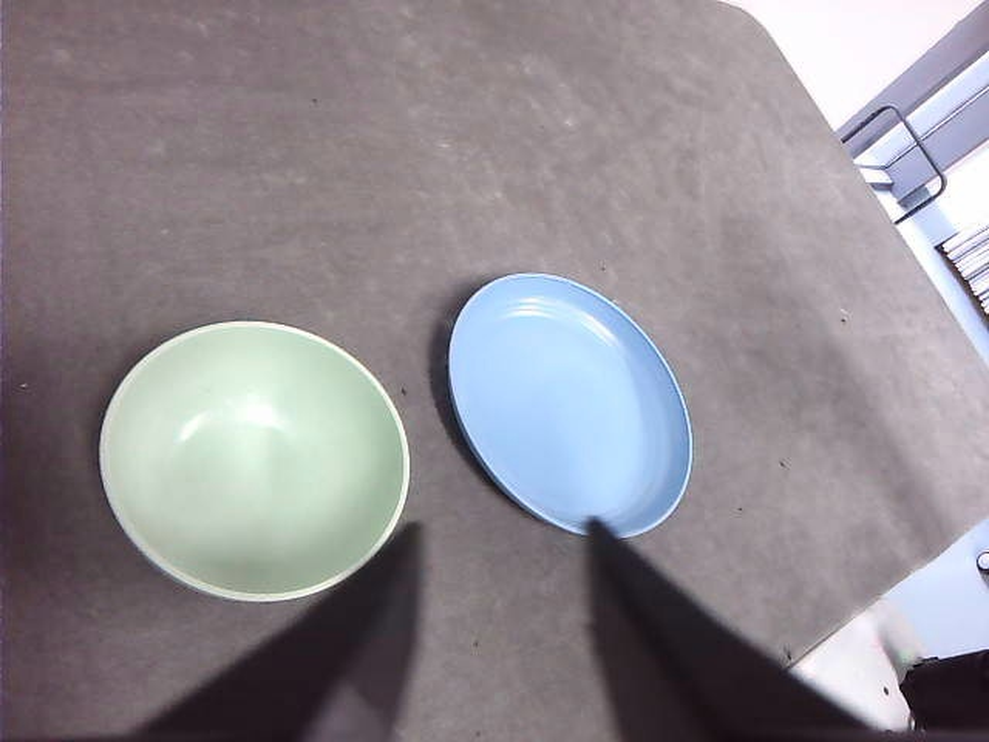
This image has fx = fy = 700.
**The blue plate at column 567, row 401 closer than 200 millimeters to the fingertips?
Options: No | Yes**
No

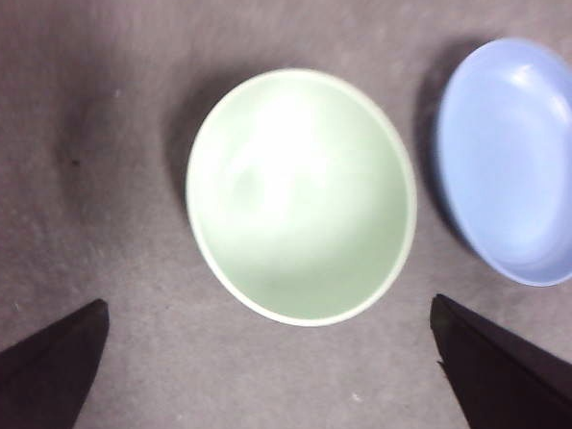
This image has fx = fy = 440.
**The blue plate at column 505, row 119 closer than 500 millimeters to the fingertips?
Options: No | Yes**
Yes

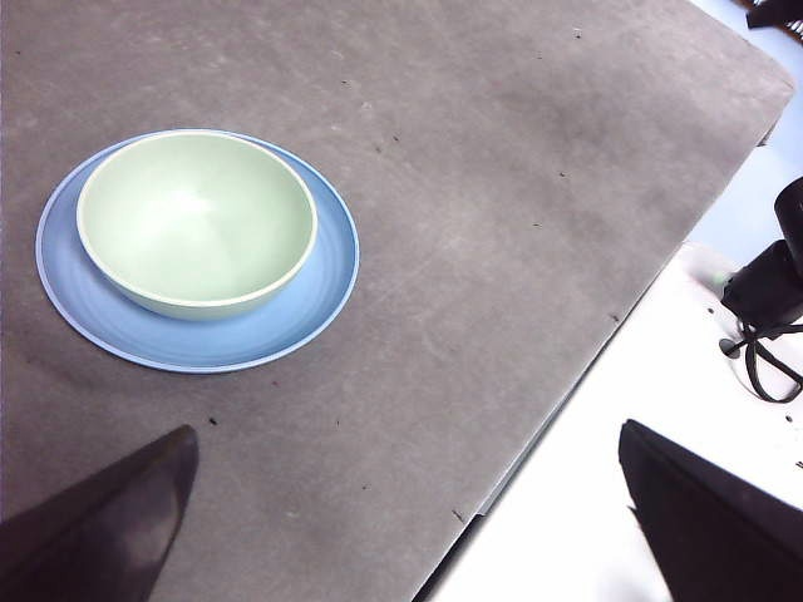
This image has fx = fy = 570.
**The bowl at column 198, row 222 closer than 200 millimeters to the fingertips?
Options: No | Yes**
No

